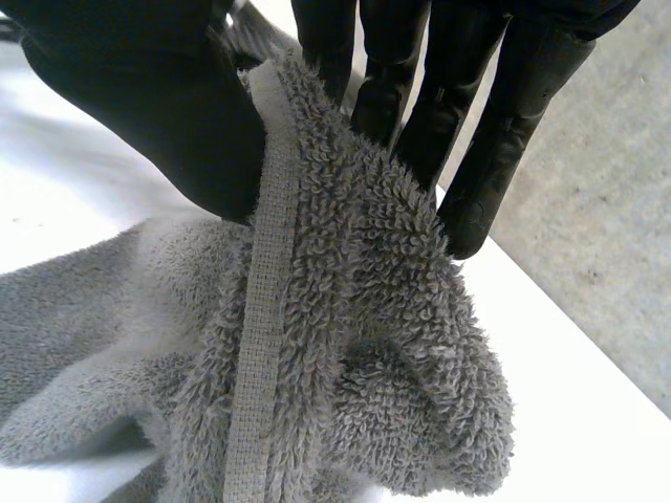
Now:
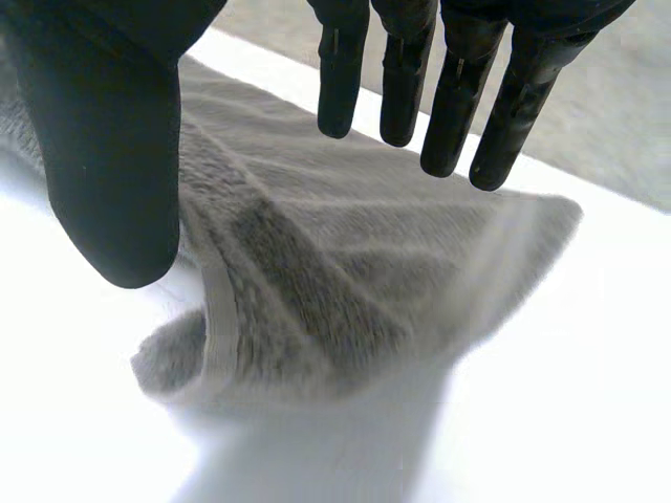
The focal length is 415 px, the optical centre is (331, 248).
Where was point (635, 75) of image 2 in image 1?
out of view
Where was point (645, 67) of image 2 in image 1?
out of view
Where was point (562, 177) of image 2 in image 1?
[604, 358]
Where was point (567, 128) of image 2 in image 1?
[624, 320]
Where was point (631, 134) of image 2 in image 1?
out of view
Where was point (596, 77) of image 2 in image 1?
[663, 290]
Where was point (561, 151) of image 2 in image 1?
[611, 336]
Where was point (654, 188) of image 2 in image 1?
out of view
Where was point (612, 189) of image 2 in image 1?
[646, 387]
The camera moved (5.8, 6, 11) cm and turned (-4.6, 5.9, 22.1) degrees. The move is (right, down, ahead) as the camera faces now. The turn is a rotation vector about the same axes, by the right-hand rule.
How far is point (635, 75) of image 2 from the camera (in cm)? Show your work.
Match in image 1: out of view, so can't triangulate
Depth: about 50.2 cm
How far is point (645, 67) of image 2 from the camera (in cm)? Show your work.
Match in image 1: out of view, so can't triangulate
Depth: about 49.5 cm
